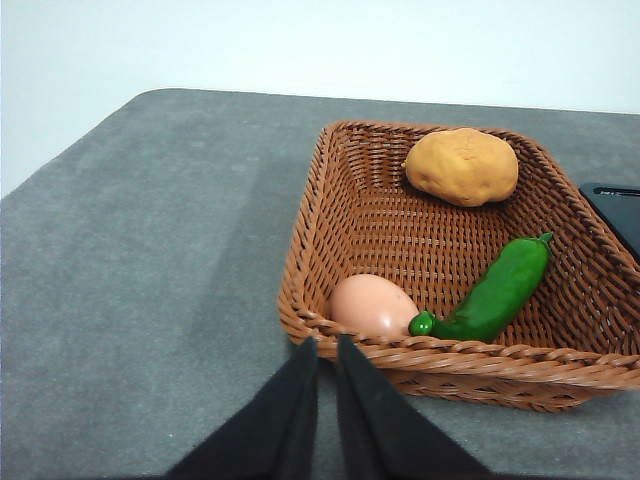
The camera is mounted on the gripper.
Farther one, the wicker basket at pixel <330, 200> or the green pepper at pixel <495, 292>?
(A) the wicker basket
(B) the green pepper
A
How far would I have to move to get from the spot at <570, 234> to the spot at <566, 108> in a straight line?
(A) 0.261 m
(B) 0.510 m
B
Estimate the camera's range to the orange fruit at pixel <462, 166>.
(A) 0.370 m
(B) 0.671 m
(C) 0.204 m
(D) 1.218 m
A
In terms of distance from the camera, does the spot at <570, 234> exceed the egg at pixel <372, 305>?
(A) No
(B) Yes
B
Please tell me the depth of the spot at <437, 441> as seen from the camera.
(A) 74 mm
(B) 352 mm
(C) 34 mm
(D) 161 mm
A
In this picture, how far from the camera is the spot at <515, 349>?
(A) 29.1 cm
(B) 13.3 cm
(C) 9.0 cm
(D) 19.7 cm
D
